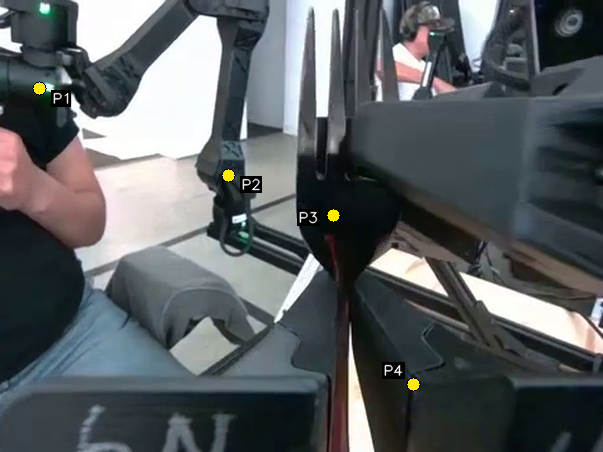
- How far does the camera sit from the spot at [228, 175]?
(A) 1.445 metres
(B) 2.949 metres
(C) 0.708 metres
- C
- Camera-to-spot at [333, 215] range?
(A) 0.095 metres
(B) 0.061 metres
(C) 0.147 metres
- A
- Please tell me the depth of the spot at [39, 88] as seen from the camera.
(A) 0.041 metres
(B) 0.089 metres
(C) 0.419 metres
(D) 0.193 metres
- C
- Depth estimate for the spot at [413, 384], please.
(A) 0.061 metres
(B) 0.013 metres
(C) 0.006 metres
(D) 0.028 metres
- A
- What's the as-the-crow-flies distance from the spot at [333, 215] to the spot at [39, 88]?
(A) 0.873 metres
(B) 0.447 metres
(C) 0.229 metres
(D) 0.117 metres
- B
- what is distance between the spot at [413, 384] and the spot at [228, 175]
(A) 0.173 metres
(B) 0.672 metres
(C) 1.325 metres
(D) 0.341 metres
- B
